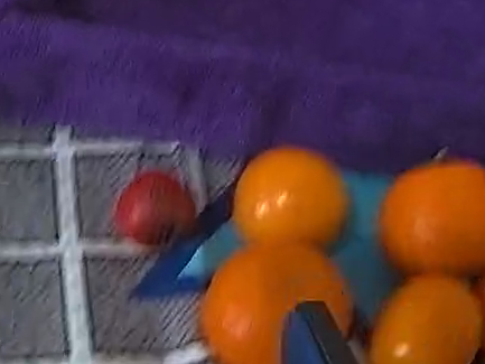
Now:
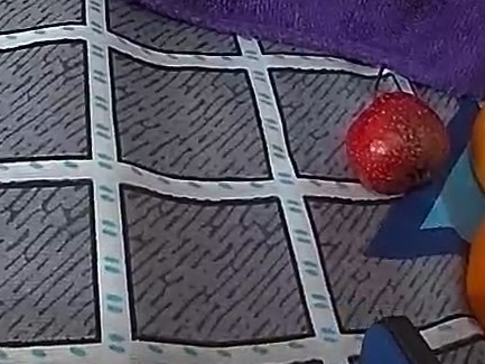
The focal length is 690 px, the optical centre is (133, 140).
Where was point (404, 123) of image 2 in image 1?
[153, 196]
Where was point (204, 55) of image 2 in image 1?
[24, 146]
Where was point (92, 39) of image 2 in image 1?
out of view
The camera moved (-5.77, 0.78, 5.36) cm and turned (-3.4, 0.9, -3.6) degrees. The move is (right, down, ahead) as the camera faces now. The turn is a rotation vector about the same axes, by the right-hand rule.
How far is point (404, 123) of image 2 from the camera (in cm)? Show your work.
Same point in image 1: (153, 196)
Lens distortion: too large to triangulate
Depth by eye ≈ 14.4 cm
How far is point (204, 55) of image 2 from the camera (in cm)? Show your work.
Same point in image 1: (24, 146)
Lens distortion: small
Without the rotation = (24, 146) rotated by (3.4, -0.9, 3.6) degrees = (14, 98)
Parallax in x = 14 - 204 = -190 px
Pixels from centre = 14 - 133 = -119 px
Depth = (focal length × move right - pixels from centre × move ahead) / parallax = (690 × (-5.77) - (-119) × 5.36) / (-190) = (-3981.3 - (-637.84)) / (-190) = -3343.46 / (-190) = 17.6 cm
